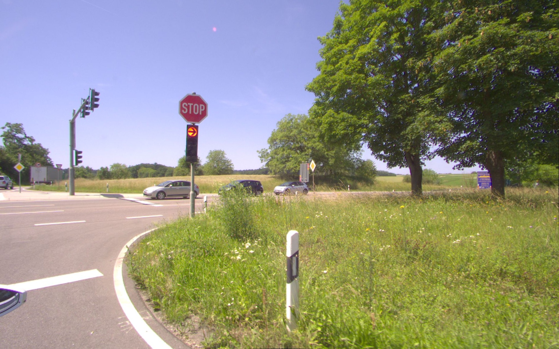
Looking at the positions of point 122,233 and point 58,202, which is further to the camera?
point 58,202

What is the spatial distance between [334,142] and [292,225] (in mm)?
9563

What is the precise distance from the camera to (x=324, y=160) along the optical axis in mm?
53780

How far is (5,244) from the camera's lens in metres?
6.90

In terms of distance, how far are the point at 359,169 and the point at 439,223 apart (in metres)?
53.0

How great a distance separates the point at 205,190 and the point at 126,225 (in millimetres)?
24031

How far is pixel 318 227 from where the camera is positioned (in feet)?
23.3

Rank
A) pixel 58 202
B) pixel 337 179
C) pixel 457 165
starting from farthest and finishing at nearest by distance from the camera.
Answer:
pixel 337 179 → pixel 58 202 → pixel 457 165

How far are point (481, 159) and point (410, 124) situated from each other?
22.2ft

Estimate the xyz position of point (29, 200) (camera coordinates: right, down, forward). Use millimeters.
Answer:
(-15607, 1267, 17815)

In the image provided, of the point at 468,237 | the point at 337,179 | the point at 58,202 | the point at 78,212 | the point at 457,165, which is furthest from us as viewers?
the point at 337,179

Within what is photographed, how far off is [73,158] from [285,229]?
21587mm

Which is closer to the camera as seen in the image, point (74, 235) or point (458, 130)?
point (74, 235)

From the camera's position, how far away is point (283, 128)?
51755 mm

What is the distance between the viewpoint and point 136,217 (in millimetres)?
12144

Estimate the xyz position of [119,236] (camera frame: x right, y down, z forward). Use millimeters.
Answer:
(-4535, 1533, 8095)

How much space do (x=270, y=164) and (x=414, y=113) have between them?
4102 centimetres

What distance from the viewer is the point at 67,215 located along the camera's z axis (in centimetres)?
1237

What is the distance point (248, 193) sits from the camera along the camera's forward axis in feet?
21.8

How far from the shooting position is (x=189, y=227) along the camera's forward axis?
8.04 meters

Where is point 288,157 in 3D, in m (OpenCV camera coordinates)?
(1.58, -3.90, 52.11)

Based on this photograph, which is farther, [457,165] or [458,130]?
[457,165]

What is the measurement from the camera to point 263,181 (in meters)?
45.9
